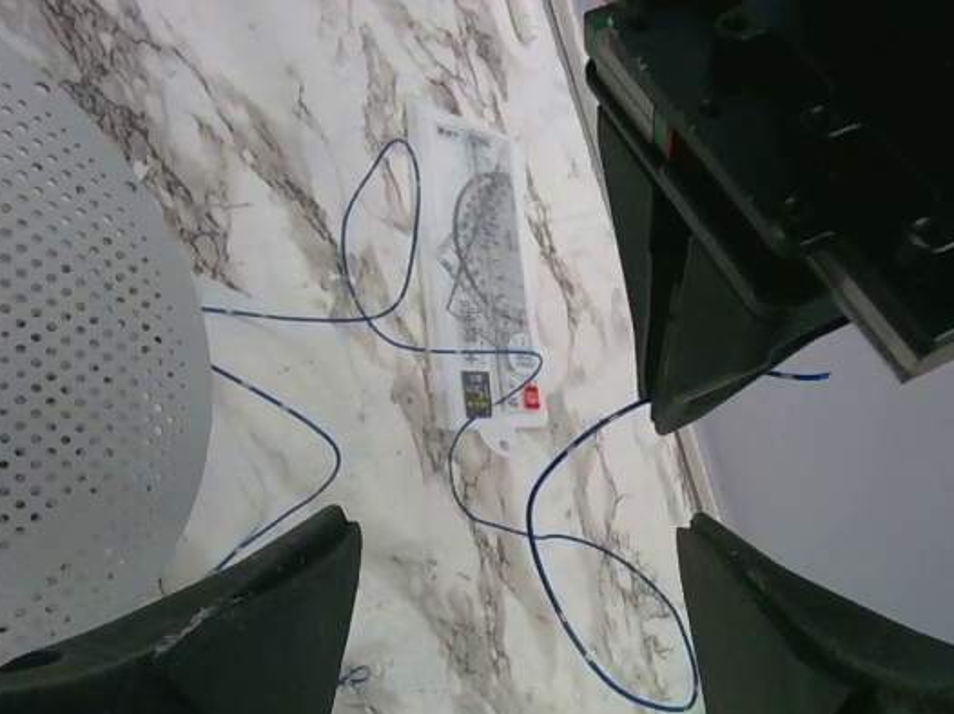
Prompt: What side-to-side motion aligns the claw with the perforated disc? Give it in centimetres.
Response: 11.5 cm to the left

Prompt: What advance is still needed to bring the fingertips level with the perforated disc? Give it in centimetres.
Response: about 4.6 cm

